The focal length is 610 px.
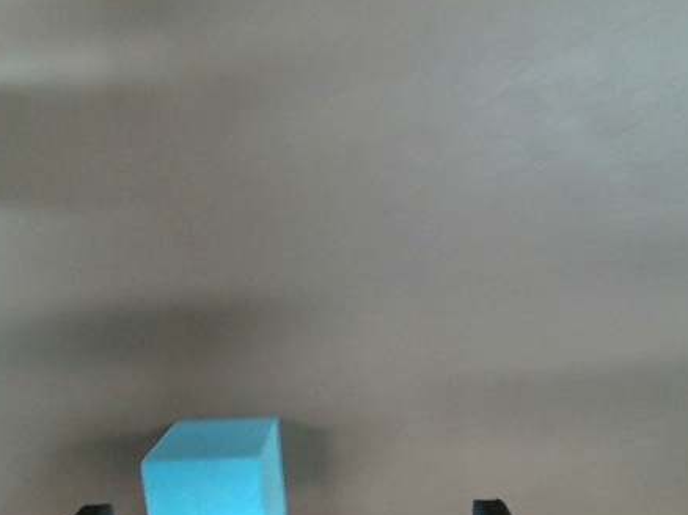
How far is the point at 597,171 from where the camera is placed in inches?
12.87

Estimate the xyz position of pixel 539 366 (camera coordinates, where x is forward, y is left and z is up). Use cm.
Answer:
(33.6, -10.9, -6.1)

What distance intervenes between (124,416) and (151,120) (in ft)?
0.56

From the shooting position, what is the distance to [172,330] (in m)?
0.34

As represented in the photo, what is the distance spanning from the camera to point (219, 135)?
33.4 centimetres

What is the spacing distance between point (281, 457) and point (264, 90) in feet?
0.68

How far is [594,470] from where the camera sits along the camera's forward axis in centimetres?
33.9

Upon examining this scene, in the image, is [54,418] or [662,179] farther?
[54,418]

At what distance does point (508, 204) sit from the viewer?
330 mm

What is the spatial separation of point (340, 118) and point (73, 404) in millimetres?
225

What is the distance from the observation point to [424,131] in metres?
0.33

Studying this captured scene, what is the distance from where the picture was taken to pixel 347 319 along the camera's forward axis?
339mm

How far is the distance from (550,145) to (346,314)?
14.2 centimetres

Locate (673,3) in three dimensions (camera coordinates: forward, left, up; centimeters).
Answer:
(31.9, -16.9, 13.0)

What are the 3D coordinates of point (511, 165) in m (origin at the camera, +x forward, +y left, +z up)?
(0.328, -0.089, 0.049)

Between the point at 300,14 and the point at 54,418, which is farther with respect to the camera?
the point at 54,418

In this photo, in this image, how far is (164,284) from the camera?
0.34 meters

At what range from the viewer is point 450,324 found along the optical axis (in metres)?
0.34

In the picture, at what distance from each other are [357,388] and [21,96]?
248mm

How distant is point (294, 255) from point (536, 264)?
13.2 centimetres
